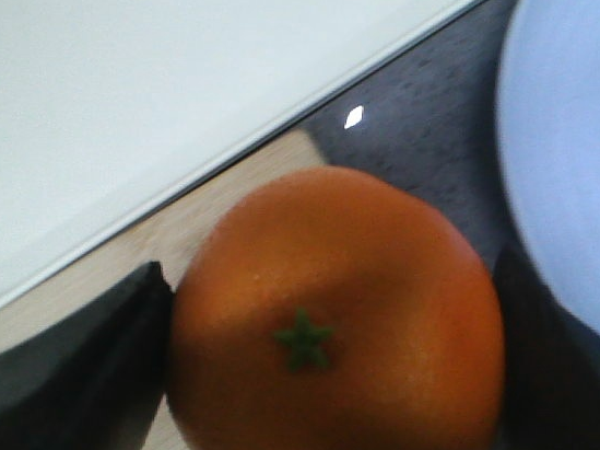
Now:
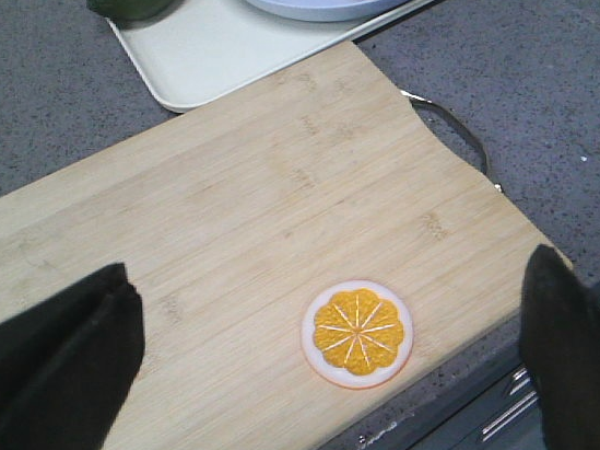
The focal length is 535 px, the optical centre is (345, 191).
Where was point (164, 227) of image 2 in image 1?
out of view
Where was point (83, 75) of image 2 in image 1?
out of view
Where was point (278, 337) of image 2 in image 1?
out of view
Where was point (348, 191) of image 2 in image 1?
out of view
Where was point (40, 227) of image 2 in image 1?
out of view
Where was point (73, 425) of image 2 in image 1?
on the gripper
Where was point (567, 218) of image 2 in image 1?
out of view
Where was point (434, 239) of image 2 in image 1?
out of view
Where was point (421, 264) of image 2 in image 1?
out of view
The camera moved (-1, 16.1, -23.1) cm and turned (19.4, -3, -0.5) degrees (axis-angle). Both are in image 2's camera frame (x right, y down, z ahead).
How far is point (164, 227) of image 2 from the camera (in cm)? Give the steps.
In image 1: out of view, so can't triangulate
Depth ≈ 33.1 cm
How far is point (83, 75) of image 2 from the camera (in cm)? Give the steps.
In image 1: out of view, so can't triangulate
Depth ≈ 44.5 cm
